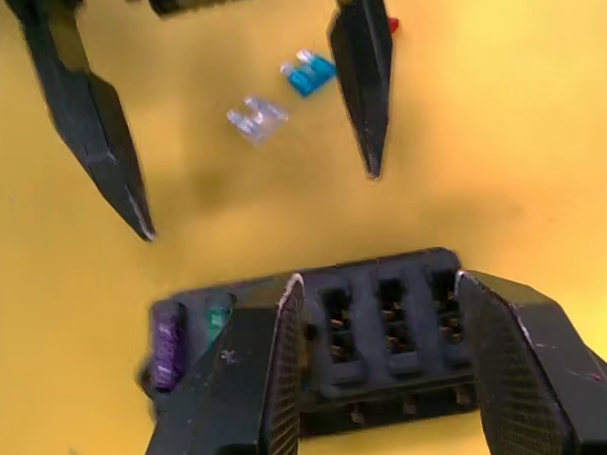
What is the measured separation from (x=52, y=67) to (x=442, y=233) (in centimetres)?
13.0

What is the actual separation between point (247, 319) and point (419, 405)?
0.258 ft

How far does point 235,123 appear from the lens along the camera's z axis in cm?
20.0

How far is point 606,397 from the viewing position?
0.060m

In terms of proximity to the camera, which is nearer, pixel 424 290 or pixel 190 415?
pixel 190 415

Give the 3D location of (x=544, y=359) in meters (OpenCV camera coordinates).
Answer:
(0.032, 0.018, 0.064)

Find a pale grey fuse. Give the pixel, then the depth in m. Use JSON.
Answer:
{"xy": [255, 118], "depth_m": 0.201}

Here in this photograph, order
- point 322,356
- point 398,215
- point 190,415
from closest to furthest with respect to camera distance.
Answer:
point 190,415 < point 322,356 < point 398,215

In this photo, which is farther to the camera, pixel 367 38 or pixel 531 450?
pixel 367 38

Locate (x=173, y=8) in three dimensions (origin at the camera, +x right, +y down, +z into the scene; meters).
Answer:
(-0.042, -0.071, 0.168)

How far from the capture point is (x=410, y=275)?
5.59 inches

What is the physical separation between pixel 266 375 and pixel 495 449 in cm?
4.3

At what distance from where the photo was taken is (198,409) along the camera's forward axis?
6.2 centimetres

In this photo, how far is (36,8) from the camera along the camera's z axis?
147 mm

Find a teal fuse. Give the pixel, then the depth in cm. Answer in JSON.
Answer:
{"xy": [308, 73], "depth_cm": 20.2}

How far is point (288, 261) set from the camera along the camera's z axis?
17.2cm

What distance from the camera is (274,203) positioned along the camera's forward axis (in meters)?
0.184

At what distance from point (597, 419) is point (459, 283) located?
1.95 inches

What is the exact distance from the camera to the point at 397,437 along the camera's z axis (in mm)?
143
